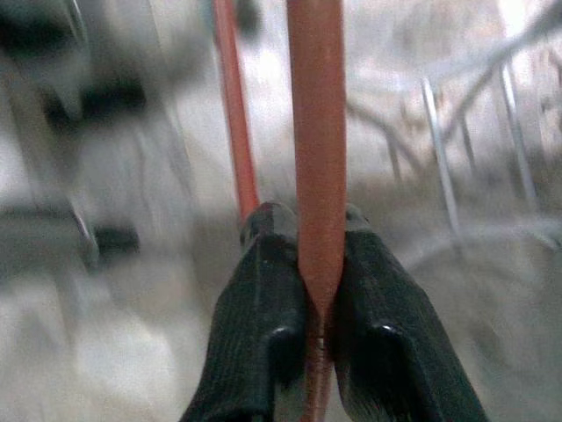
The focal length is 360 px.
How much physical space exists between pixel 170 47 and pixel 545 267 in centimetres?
109.2

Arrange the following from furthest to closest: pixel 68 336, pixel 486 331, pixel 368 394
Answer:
1. pixel 486 331
2. pixel 68 336
3. pixel 368 394

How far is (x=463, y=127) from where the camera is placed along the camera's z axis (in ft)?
2.993

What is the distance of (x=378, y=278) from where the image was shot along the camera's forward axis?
0.202 feet

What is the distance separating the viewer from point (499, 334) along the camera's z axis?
91.6 cm

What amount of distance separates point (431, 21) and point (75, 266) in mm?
1014

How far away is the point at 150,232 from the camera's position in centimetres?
74.3

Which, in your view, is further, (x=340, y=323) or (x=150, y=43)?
(x=150, y=43)

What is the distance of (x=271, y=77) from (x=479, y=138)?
561 mm

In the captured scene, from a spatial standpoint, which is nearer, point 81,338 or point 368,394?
point 368,394

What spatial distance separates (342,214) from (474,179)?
38.50 inches

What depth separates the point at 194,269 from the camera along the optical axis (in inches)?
29.85

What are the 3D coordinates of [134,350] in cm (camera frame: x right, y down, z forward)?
(-29.9, 29.1, 72.8)

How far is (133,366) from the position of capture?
2.384 feet

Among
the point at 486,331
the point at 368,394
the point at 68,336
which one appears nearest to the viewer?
the point at 368,394

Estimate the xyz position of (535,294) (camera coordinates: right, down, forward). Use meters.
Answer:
(0.676, 0.230, 0.948)

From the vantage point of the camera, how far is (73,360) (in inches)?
27.80

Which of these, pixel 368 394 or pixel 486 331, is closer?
pixel 368 394

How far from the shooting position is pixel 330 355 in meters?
0.069

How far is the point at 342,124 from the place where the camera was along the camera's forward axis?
6.3 cm

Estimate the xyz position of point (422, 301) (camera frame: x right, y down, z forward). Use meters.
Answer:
(0.024, 0.016, 0.060)

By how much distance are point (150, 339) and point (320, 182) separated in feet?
2.552
